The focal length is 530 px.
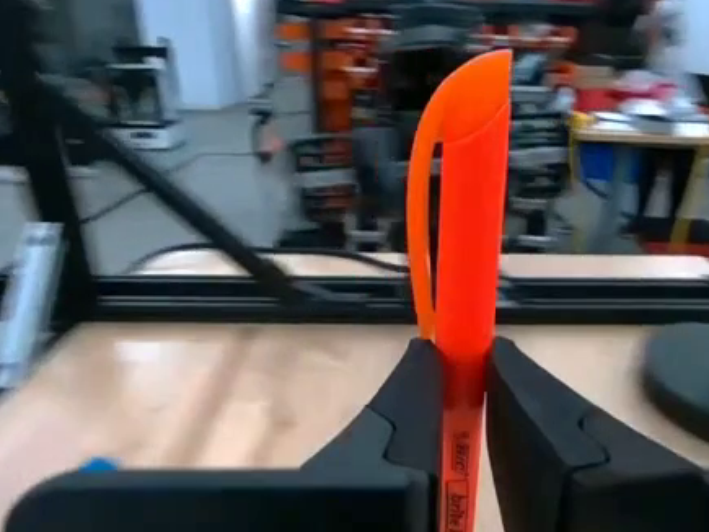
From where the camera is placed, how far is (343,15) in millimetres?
2041

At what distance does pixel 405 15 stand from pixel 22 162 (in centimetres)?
35.8

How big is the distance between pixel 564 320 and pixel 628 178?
81.56 inches

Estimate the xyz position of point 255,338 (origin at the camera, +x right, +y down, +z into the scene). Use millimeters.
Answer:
(-95, 70, 523)

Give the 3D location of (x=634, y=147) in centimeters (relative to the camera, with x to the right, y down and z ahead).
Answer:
(122.0, -51.5, 218.0)

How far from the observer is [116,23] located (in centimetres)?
488.7

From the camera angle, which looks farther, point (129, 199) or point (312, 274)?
point (129, 199)

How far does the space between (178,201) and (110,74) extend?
4.731m

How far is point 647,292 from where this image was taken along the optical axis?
54.9 centimetres

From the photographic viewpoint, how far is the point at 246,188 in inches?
148.31

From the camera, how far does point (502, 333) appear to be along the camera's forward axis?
0.510 meters

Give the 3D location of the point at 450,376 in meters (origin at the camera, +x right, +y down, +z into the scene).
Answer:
(0.018, 0.020, 0.096)

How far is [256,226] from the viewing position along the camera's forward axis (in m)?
3.081

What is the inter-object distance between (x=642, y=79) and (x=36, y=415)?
2.537m

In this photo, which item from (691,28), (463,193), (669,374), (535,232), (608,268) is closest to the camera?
(463,193)

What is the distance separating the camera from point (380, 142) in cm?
31.7

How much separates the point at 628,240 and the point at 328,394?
2357 mm

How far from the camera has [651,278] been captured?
569 millimetres

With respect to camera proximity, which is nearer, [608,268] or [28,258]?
[28,258]

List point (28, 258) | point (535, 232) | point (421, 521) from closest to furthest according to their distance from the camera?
1. point (421, 521)
2. point (28, 258)
3. point (535, 232)

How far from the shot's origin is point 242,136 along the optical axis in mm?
4796

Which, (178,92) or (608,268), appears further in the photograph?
(178,92)

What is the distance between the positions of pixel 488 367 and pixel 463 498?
3.1 centimetres
